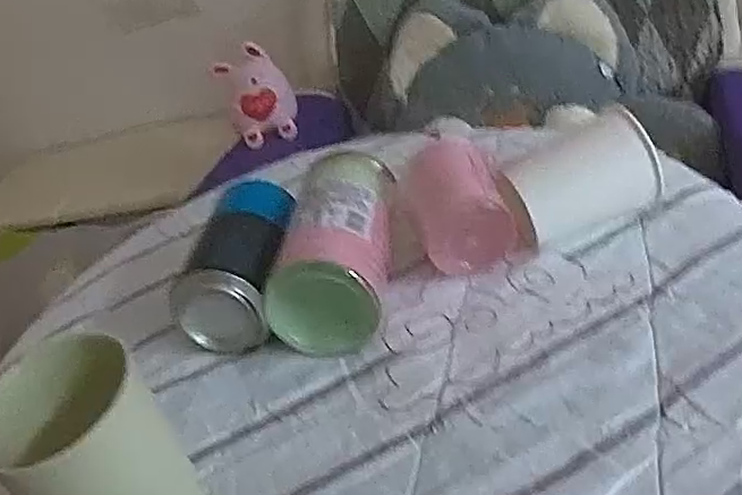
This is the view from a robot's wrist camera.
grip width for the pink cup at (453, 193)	2 inches
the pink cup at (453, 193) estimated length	3 inches
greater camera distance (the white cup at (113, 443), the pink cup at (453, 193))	the pink cup
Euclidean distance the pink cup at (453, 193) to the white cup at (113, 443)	10 inches
